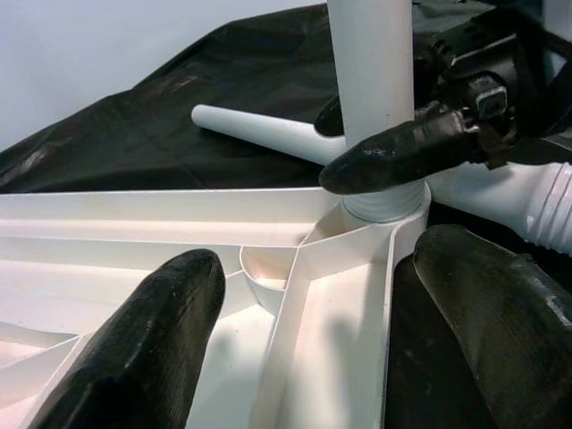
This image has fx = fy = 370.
1. How much distance separates the camera from point (120, 130)? (Unit: millimeters) A rough figure will do.
433 mm.
2. Is the gap between the camera and point (317, 322) smaller than 100 mm? (Y/N)
N.
3. If I'm looking through this camera, how far away is point (367, 355)? (Unit: millimeters) A rough figure will do.
174 mm.
